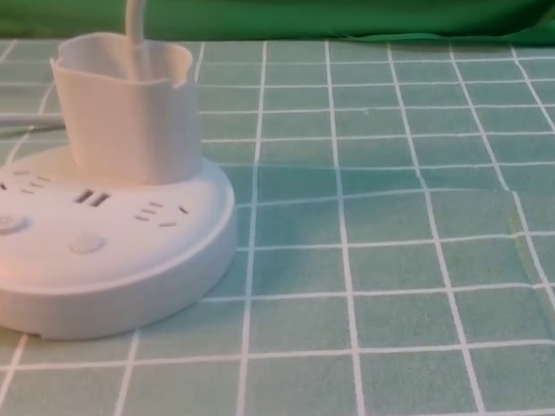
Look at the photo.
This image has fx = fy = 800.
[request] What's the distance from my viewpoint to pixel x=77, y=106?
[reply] Estimated at 39.3cm.
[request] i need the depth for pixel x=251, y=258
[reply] 40.1cm from the camera.
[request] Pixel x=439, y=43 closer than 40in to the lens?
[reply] Yes
